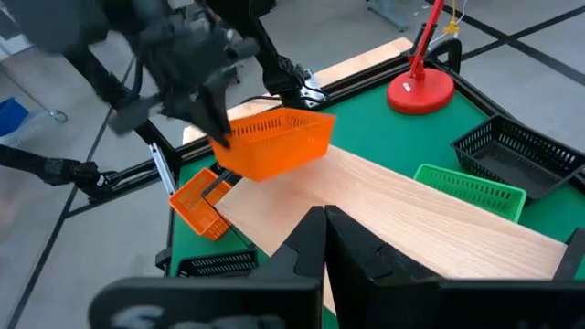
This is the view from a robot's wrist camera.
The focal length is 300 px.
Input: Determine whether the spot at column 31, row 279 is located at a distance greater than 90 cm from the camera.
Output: Yes
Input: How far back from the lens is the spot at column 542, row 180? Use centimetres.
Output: Depth: 47.8 cm.
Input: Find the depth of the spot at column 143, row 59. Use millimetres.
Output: Roughly 289 mm.
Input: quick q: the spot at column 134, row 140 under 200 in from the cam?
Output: Yes
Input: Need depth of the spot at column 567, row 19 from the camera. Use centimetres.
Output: About 196.8 cm.
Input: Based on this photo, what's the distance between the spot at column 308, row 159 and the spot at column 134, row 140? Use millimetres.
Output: My estimate is 2739 mm.
